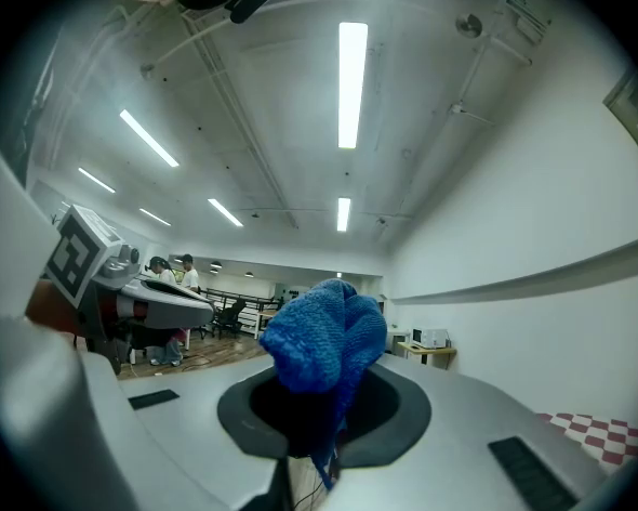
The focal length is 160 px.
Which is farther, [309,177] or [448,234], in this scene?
[309,177]

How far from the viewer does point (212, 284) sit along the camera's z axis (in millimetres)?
5721

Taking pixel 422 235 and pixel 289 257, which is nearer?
pixel 422 235

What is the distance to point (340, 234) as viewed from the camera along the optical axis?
184.74 inches

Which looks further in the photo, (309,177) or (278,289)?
(278,289)

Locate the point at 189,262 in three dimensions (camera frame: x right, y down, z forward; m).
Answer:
(-2.331, 0.098, 2.538)

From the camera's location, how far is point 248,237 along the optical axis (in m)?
4.85

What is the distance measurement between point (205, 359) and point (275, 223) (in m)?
3.86

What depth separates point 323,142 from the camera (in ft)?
6.99

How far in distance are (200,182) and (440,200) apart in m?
4.93

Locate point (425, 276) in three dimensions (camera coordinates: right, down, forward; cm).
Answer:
(172.9, 32.8, 233.7)

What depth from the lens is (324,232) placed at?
475.1 cm

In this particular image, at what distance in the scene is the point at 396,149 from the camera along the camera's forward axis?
1.94 meters

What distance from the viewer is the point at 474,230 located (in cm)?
132.8

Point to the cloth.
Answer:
(326, 339)

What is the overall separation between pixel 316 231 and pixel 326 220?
649 mm

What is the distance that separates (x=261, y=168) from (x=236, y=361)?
10.974 ft

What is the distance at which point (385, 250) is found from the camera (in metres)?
4.48
